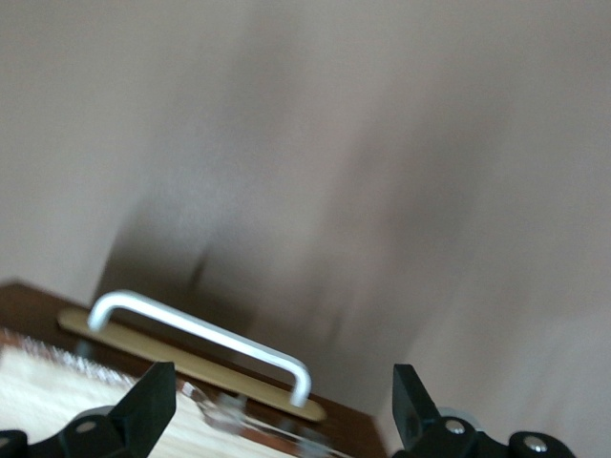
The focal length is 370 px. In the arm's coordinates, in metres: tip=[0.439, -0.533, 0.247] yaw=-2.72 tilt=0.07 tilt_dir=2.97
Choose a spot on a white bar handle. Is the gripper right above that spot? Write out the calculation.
White bar handle: pixel (132, 301)
Where the gripper would land: (285, 259)
Gap right in the image ≈ -0.110 m
Gap up in the image ≈ 0.003 m
Image right, in the arm's axes = (cos(yaw), sin(yaw)) = (cos(-2.72), sin(-2.72)) = (-0.912, -0.409)
Image up, in the arm's axes = (-sin(yaw), cos(yaw)) = (0.409, -0.912)
Move = gap right · image right + gap up · image up = -0.110 · (-0.912, -0.409) + 0.003 · (0.409, -0.912) = (0.102, 0.042) m
Target = tip + move = (0.439, -0.533) + (0.102, 0.042) = (0.541, -0.491) m
Length of the move = √(0.102² + 0.042²) = 0.110 m
Lined up (within 0.02 m)? 0.110 ≥ 0.02, so no
